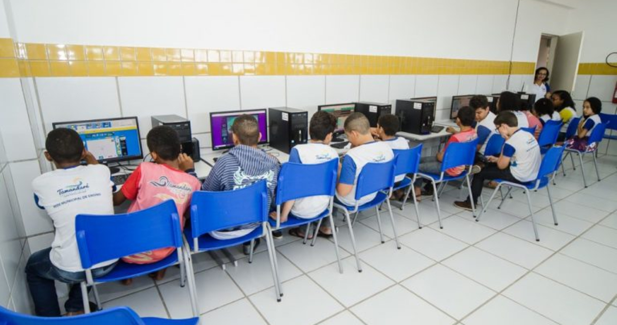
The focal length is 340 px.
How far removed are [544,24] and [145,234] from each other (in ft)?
23.5

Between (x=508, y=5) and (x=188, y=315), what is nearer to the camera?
(x=188, y=315)

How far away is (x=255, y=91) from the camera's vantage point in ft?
10.3

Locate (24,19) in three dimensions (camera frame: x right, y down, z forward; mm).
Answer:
(-1741, -876, 2080)

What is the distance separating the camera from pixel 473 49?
502cm

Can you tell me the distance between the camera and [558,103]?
4965mm

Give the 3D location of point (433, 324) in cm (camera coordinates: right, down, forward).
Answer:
(69, 89, 187)

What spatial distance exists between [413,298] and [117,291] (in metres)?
1.84

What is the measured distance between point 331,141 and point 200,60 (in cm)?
143

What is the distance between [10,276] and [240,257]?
1322 mm

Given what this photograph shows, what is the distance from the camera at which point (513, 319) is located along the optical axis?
1.91 m

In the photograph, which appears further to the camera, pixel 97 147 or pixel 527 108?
pixel 527 108

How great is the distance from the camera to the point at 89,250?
143 centimetres

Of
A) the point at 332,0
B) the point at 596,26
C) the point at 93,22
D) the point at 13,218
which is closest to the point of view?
the point at 13,218

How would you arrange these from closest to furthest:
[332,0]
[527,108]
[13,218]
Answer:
[13,218]
[332,0]
[527,108]

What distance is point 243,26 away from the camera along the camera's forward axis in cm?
295

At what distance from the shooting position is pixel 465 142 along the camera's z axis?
9.73ft

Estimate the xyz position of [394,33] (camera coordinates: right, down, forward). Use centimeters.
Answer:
(102, -153, 404)

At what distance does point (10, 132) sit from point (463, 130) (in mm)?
3356

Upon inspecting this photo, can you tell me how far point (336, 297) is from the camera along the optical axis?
208cm

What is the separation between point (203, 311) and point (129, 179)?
858 millimetres

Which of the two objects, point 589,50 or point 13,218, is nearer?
point 13,218

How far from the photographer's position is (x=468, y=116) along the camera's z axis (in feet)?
10.3
